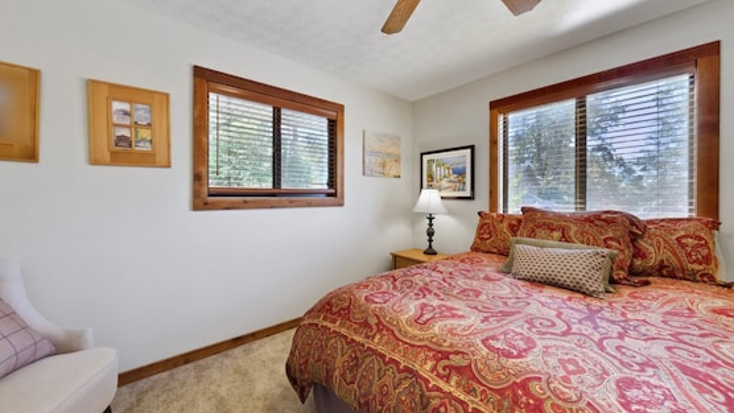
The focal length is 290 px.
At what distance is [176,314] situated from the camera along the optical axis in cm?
195

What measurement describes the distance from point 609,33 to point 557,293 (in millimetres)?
2074

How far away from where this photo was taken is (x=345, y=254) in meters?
3.02

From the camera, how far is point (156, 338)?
186 centimetres

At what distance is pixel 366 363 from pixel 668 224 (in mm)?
2045

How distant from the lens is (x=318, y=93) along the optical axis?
278cm

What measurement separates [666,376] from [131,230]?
2551 millimetres

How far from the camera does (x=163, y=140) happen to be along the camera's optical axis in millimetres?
1892

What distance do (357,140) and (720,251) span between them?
277 centimetres

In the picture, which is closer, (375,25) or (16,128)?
(16,128)

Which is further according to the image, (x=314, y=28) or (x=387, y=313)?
(x=314, y=28)

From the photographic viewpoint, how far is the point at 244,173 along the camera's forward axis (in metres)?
2.38

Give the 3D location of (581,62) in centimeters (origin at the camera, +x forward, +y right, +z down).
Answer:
(250, 169, -114)

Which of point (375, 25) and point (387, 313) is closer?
point (387, 313)

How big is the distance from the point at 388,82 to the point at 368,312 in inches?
101

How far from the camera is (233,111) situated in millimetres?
2298

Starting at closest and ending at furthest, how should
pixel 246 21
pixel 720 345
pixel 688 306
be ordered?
pixel 720 345
pixel 688 306
pixel 246 21

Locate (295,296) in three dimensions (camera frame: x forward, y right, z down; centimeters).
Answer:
(264, -69, 84)

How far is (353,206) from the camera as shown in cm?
309

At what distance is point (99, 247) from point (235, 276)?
893 millimetres

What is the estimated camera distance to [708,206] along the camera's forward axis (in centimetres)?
202

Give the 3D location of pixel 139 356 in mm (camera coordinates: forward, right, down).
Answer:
(1782, -1526, 1004)

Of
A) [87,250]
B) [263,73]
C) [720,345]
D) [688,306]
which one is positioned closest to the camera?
[720,345]
